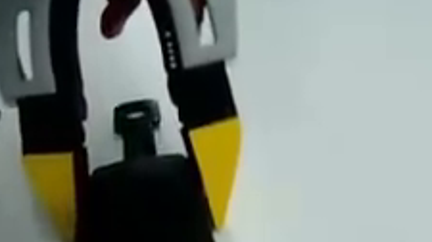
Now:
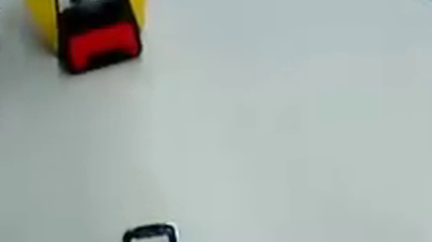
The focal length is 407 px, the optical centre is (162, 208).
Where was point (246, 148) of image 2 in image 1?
out of view
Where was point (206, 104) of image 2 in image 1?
out of view
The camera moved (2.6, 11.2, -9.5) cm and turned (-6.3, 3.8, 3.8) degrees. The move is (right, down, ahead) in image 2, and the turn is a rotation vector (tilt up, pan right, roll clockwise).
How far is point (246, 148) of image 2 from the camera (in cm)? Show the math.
Match in image 1: out of view, so can't triangulate
Estimated depth ~ 19.1 cm
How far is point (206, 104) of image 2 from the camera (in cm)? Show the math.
Match in image 1: out of view, so can't triangulate
Estimated depth ~ 21.5 cm
